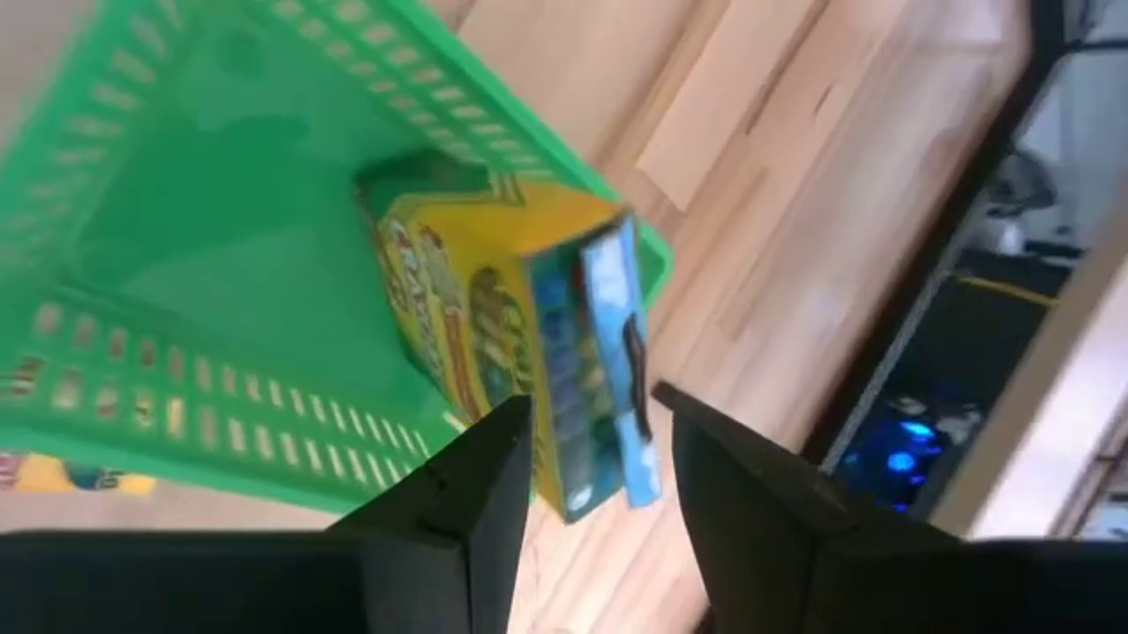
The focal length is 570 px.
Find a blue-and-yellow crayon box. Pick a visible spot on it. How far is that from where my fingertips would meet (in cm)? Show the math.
Where the fingertips would meet: at (617, 417), depth: about 10.9 cm
Blue-and-yellow crayon box: at (503, 247), depth: about 11.1 cm
Forward = object depth - fingertip depth = 11.1 - 10.9 = 0.2 cm
Right of the fingertips: about -2.2 cm
Down from the fingertips: about -3.3 cm
Distance = sqrt(forward^2 + right^2 + down^2) = sqrt(0.2^2 + (-2.2)^2 + (-3.3)^2) = 4.0 cm
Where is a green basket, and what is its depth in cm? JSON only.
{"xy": [208, 370], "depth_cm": 15.9}
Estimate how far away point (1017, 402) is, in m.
0.204
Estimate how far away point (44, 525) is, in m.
0.161
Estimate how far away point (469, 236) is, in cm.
12.1
